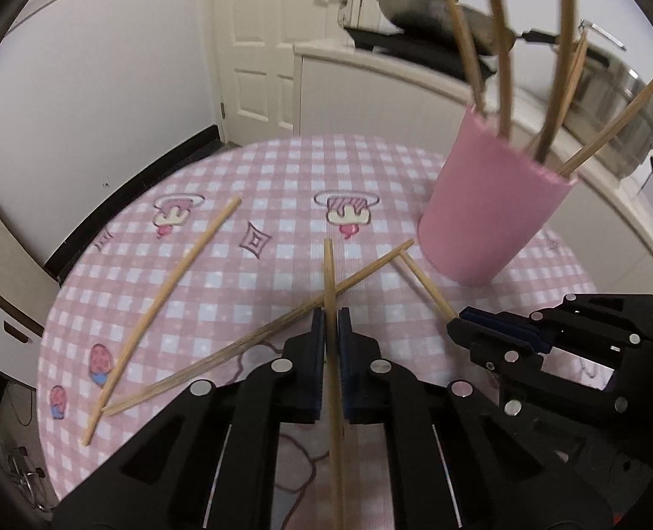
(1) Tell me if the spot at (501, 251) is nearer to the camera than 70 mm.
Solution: No
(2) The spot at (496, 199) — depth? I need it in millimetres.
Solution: 117
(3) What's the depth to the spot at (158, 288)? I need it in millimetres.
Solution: 160
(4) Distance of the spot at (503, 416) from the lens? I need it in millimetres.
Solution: 52
